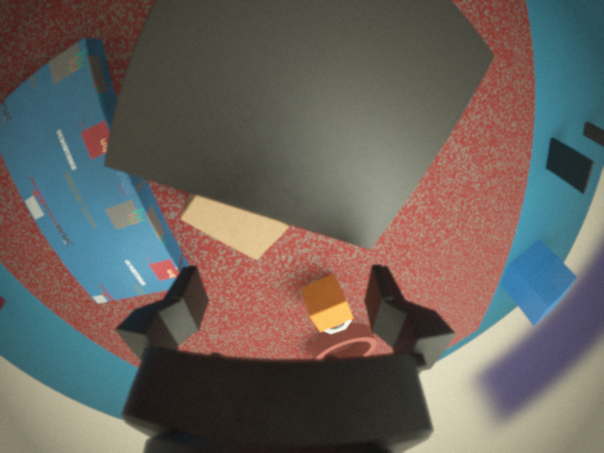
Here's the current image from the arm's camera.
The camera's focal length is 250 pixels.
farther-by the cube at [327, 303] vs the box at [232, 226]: 2.6 inches
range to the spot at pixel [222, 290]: 9.0 inches
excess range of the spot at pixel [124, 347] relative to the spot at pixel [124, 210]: 4.8 inches
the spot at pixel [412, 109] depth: 3.2 inches
